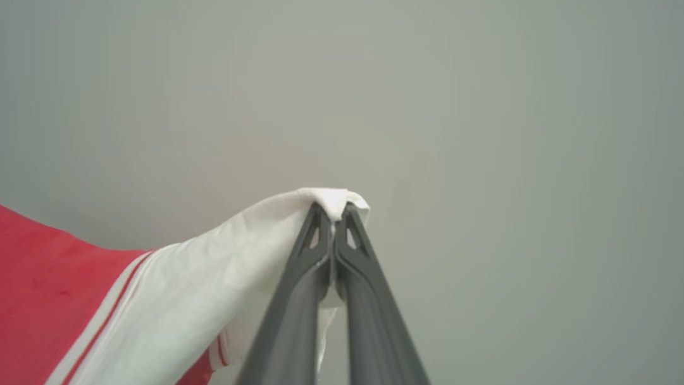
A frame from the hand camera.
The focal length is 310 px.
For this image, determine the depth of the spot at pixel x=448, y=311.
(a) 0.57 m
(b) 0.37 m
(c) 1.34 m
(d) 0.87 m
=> (b) 0.37 m
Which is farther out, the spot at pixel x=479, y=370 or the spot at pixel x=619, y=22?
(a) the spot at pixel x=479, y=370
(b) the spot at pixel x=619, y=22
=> (a) the spot at pixel x=479, y=370
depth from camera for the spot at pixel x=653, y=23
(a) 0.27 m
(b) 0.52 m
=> (a) 0.27 m
